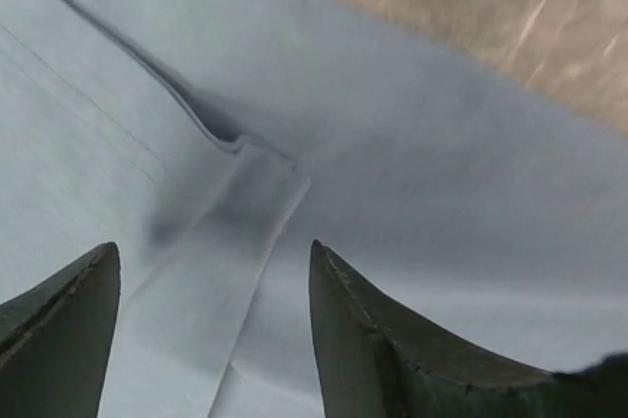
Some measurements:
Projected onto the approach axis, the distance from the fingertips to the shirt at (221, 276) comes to 0.8 inches.
